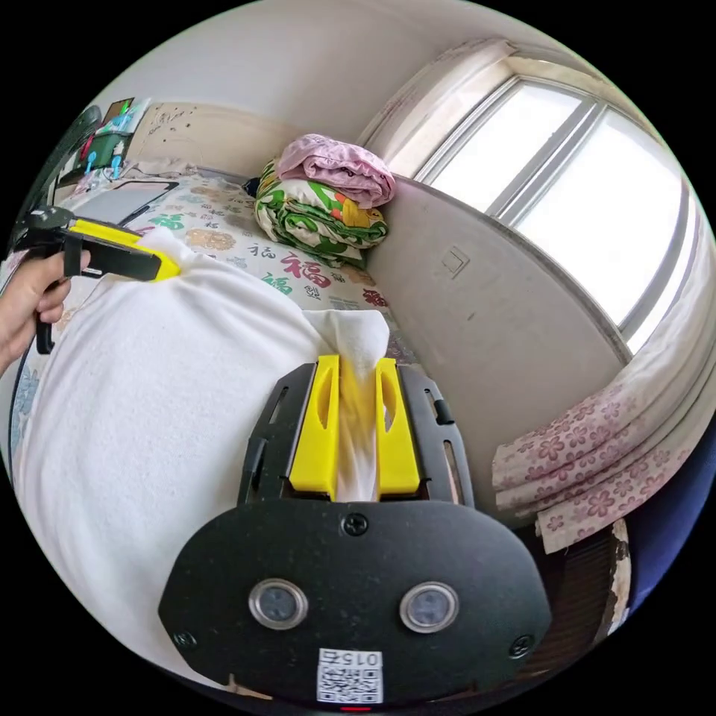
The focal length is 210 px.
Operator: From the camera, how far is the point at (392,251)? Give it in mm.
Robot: 1063 mm.
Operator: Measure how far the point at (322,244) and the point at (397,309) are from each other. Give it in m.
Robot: 0.503 m.
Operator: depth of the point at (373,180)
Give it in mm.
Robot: 891 mm.
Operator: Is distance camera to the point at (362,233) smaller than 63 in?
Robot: Yes.
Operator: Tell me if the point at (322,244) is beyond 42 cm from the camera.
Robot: Yes.
